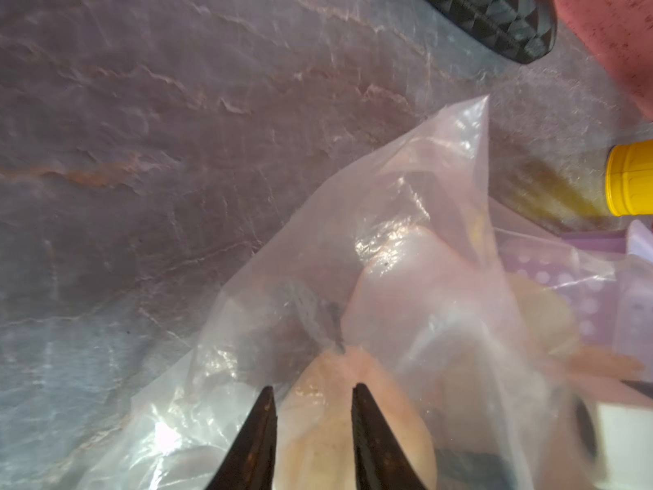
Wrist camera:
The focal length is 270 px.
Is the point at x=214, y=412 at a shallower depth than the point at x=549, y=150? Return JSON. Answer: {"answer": true}
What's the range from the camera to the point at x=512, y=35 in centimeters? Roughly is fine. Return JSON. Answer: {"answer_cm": 22}
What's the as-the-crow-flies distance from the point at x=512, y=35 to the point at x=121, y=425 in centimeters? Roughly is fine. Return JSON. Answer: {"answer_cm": 34}
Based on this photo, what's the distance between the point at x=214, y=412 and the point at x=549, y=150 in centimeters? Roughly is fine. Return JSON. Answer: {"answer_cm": 38}
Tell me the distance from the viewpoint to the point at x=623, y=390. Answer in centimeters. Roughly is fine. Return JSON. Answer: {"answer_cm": 11}
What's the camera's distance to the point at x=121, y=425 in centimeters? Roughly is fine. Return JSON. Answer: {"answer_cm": 12}
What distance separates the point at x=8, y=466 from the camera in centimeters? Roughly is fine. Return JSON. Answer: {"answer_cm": 10}
